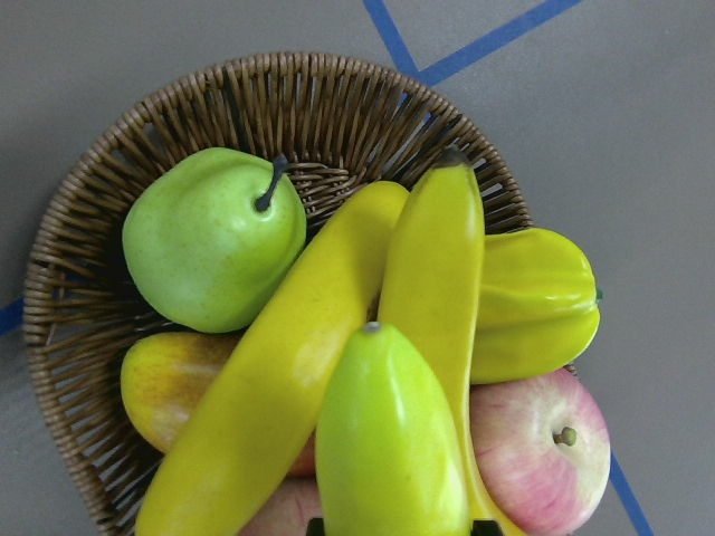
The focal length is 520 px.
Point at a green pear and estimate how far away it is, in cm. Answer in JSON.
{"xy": [215, 233], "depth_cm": 17.5}
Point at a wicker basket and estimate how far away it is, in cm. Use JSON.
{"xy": [353, 123], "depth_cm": 24.7}
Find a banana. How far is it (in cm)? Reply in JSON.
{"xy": [251, 423], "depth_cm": 16.8}
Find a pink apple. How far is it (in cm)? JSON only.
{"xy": [547, 482], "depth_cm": 20.4}
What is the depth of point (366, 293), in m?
0.19
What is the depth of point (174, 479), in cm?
16.8
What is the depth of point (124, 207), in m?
0.22
